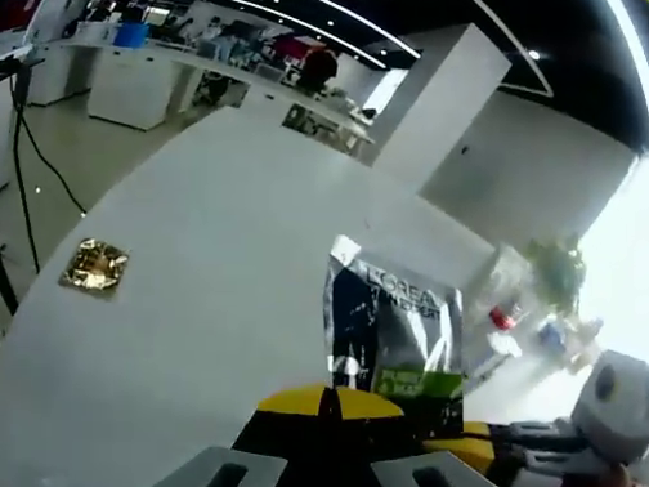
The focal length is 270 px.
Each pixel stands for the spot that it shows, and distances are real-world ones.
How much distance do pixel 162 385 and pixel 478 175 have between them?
3.267 metres

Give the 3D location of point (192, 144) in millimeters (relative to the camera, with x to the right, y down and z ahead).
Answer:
(-269, -204, 486)

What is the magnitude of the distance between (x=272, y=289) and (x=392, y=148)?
2592 millimetres

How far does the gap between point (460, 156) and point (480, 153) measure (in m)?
0.323

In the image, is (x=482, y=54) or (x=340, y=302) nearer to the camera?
(x=340, y=302)

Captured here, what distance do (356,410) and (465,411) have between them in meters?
0.308

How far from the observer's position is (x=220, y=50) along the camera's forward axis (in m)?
2.878

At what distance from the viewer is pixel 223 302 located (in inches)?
9.79

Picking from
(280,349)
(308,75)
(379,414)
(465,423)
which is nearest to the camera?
(379,414)

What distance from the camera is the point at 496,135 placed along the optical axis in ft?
8.380

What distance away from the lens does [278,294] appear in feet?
0.971

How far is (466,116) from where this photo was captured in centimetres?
235.3

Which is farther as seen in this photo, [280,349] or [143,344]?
[280,349]

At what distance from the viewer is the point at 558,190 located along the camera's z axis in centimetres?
177.8

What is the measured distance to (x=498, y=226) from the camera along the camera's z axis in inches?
91.35

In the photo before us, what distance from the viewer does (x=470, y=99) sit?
2.238 meters

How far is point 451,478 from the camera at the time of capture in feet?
0.131

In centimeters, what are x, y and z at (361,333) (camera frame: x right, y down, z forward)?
(2.0, 4.8, 14.1)

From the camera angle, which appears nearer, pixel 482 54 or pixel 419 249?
pixel 419 249

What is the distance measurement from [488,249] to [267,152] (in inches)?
46.31

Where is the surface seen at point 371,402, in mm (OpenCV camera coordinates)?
(17, 57, 85)

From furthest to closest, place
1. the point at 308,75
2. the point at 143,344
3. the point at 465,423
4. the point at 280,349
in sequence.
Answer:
the point at 308,75, the point at 280,349, the point at 143,344, the point at 465,423

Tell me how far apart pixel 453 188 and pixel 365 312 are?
331.1cm
